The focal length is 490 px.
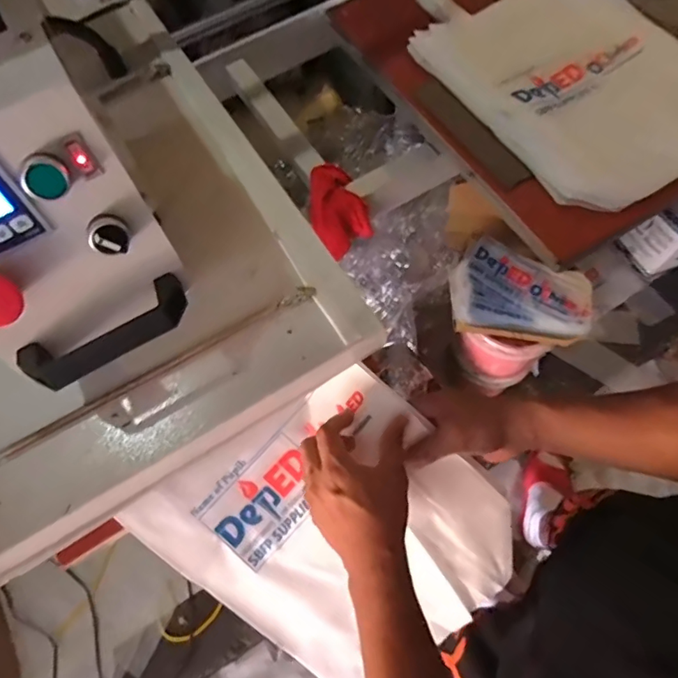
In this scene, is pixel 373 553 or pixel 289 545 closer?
pixel 373 553

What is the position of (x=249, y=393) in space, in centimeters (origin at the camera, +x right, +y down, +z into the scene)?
(-8.1, 5.0, 44.4)

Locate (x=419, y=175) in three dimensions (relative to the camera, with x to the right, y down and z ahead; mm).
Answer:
(129, -262, 782)

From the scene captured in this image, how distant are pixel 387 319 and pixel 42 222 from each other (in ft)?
2.832

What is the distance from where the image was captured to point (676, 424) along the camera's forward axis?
383mm

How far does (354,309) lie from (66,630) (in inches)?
50.25

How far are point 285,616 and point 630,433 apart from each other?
15.58 inches

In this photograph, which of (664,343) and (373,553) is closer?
(373,553)

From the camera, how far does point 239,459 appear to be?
531 mm

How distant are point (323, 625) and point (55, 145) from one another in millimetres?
515

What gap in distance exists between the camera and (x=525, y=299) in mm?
1003

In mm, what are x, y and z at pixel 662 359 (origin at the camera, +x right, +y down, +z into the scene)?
(1012, 63, 1528)

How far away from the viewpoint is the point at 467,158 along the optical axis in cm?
70.7

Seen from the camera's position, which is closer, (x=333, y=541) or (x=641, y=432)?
(x=641, y=432)

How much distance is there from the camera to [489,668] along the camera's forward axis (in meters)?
0.583

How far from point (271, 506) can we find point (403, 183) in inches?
21.07

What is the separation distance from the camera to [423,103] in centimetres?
74.5

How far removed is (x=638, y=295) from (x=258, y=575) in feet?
4.782

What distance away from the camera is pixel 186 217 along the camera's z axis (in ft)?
1.705

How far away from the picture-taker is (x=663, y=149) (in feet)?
2.216

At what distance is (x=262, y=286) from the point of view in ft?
1.582

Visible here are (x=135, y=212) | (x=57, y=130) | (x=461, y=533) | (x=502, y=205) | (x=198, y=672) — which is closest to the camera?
(x=57, y=130)

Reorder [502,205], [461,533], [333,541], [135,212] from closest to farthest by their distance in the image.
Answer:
[135,212] < [333,541] < [461,533] < [502,205]
